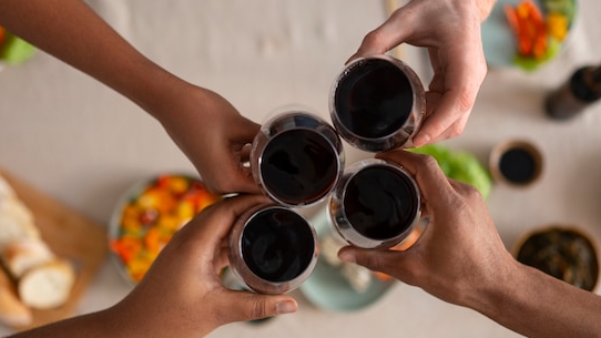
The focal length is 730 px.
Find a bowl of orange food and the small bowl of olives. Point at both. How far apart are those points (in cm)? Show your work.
Bowl of orange food: at (153, 219), depth ≈ 101.6 cm
Small bowl of olives: at (561, 255), depth ≈ 99.9 cm
Gap across the image ≈ 56.4 cm
Depth gap = 101.6 - 99.9 = 1.7 cm
Total distance = sqrt(gap across the image^2 + depth gap^2) = sqrt(56.4^2 + 1.7^2) = 56.4 cm
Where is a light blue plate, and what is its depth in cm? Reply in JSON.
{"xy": [334, 282], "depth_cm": 102.8}
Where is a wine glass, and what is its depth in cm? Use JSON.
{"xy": [377, 103], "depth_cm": 78.3}
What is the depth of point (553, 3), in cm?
110.5
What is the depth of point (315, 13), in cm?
111.8
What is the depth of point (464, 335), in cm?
103.0
